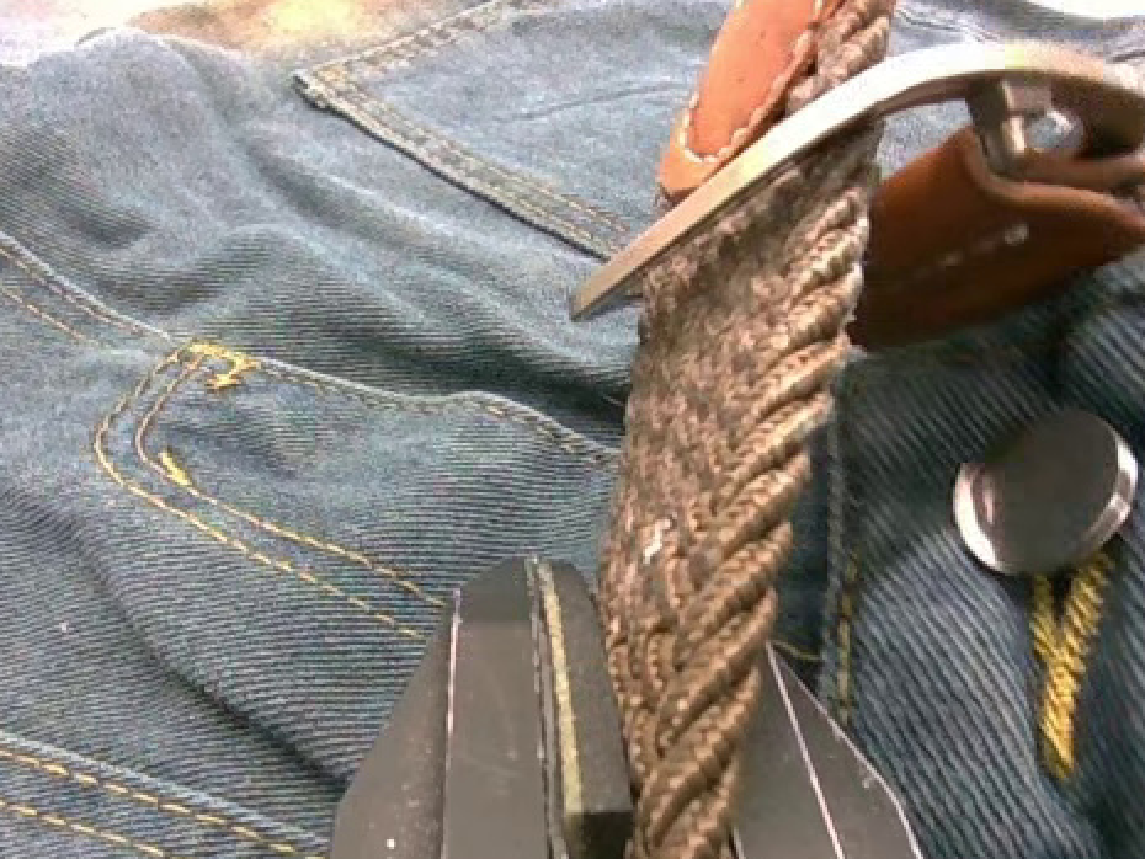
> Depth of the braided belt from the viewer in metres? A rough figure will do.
0.06 m.
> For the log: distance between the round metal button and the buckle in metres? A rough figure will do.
0.04 m.
